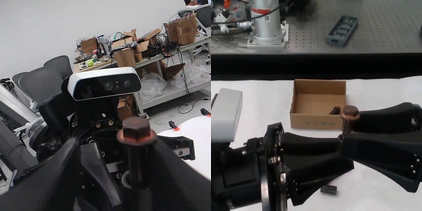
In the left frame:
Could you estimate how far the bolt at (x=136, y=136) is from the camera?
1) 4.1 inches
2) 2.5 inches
1) 4.1 inches
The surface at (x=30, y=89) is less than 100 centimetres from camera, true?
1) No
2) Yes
1) No
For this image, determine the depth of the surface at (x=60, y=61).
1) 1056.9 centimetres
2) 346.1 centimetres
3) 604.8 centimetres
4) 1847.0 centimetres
2) 346.1 centimetres
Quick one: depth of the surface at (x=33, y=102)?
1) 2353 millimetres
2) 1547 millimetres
1) 2353 millimetres
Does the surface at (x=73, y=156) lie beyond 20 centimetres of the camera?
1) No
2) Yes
1) No
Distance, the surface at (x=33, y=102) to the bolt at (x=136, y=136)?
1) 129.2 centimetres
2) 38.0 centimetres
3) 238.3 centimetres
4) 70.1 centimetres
3) 238.3 centimetres
